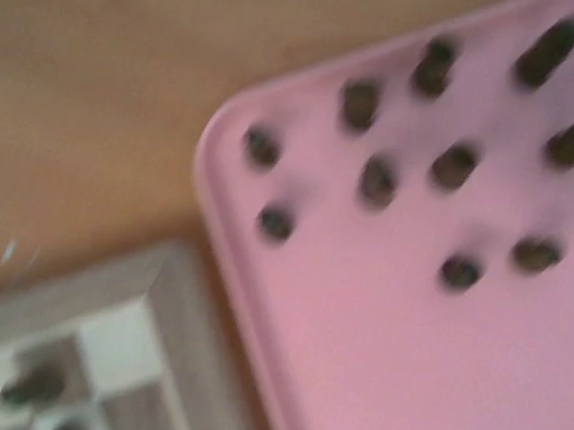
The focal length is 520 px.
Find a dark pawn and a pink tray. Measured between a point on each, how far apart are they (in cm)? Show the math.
Dark pawn: pixel (552, 47), depth ≈ 20.3 cm
Pink tray: pixel (573, 379), depth ≈ 23.1 cm
Offset across the image ≈ 13.8 cm
Depth offset = 23.1 − 20.3 = 2.8 cm
Distance = √(offset across the image² + depth offset²) = √(13.8² + 2.8²) = 14.1 cm
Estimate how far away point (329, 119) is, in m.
0.239
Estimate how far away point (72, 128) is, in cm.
24.7
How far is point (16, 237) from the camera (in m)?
0.247
